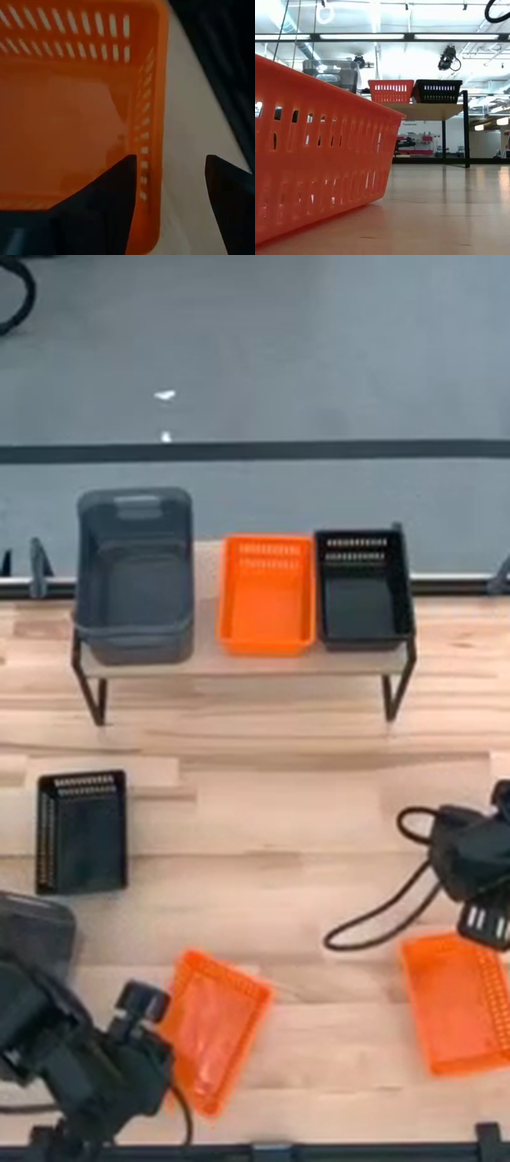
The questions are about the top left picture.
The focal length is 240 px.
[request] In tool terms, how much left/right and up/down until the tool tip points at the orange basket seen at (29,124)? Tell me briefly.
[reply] 9.5 centimetres left and 0.2 centimetres up, roughly.
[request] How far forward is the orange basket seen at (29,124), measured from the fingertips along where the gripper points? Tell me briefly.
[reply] Around 5.3 centimetres forward.
